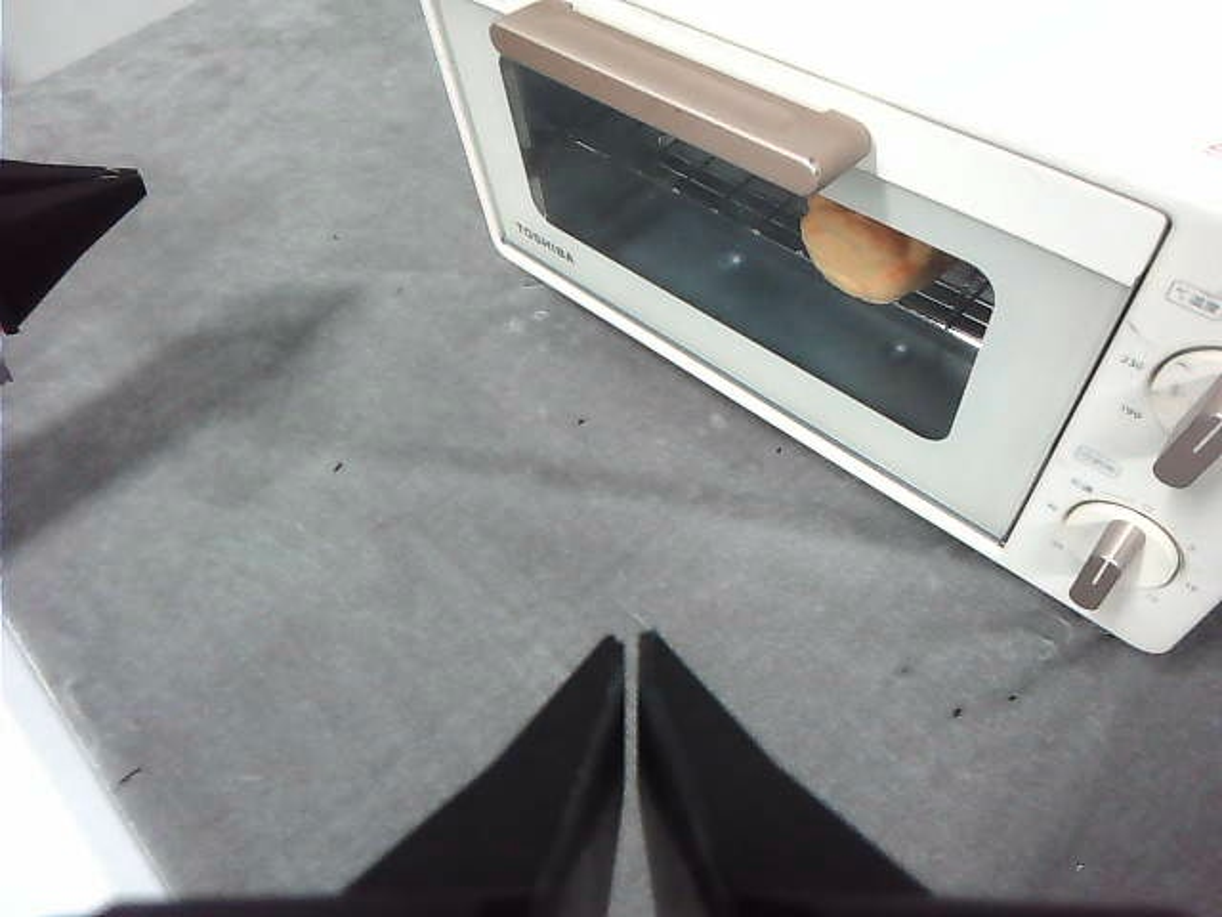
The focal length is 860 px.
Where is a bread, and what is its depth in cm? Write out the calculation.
Position in the image: (875, 262)
Edges: (802, 230), (924, 286)
Size in the image = sqrt((924 - 802)**2 + (286 - 230)**2) = 134 px
Actual size ~ 4.7 cm
Depth = focal length * actual size / size in the image = 860 * 4.7 / 134 = 30.2 cm
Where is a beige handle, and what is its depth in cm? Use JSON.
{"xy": [760, 132], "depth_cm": 24.9}
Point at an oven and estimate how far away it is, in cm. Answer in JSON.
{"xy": [655, 161], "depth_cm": 49.3}
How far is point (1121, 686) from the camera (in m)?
0.34
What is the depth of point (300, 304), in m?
0.51
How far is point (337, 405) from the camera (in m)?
0.46
